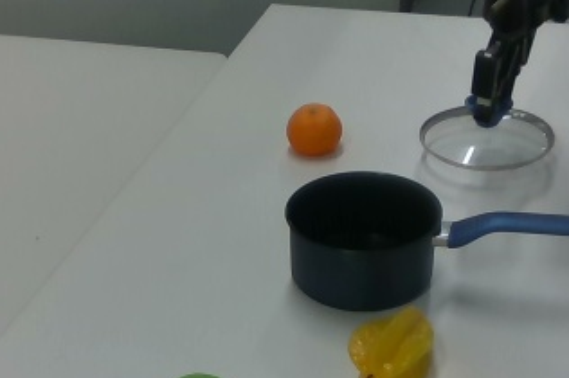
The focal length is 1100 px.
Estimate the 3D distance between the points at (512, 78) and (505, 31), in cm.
11.0
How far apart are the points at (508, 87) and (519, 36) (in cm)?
8.5
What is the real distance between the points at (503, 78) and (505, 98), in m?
0.085
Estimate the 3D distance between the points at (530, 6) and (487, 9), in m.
0.053
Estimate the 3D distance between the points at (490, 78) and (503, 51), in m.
0.035
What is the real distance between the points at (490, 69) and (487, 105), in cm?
6.6
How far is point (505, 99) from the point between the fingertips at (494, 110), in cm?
2.9
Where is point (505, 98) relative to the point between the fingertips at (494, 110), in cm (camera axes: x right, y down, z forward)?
1.8, -1.9, 1.4
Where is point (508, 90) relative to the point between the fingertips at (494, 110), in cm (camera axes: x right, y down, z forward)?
2.0, -2.6, 0.5
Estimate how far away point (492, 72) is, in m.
1.309
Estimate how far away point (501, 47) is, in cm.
131.2
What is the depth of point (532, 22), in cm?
129.5
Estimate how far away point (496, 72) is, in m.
1.311
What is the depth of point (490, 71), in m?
1.309
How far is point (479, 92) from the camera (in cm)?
134.1
